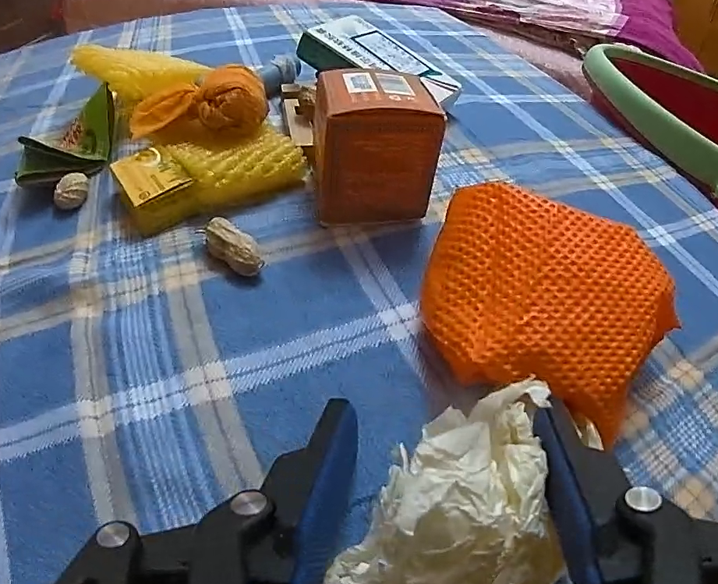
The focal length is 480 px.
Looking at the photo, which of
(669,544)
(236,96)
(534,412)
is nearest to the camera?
(669,544)

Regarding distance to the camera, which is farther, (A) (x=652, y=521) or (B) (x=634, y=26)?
(B) (x=634, y=26)

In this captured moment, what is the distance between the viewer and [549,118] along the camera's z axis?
0.29 meters

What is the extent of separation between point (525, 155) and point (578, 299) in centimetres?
14.7

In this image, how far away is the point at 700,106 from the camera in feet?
1.30

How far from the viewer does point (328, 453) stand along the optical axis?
0.304 feet

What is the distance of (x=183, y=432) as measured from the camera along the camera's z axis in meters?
0.13

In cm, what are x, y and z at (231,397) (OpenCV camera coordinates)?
(-3.9, 3.1, 13.7)

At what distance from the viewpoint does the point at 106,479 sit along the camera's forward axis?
0.377 feet

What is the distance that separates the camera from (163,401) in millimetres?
134

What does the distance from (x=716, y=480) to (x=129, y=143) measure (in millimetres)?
299

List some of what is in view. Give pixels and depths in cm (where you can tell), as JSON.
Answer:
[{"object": "orange knotted bag", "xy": [210, 105], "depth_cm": 19.4}, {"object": "orange box", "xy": [378, 156], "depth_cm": 17.1}, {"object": "crumpled cream paper wad", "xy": [464, 534], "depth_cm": 8.1}, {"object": "orange mesh bag", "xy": [542, 284]}, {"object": "blue plaid table", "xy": [62, 335], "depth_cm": 14.6}, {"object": "green wrapper", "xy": [70, 144]}]

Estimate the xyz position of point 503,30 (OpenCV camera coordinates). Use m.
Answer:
(0.244, -0.479, 0.751)

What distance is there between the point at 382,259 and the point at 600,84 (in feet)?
0.84

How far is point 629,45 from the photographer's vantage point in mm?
642

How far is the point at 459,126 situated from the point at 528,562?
237mm

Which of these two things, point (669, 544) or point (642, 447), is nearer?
point (669, 544)

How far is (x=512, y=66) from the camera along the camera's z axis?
36.1cm
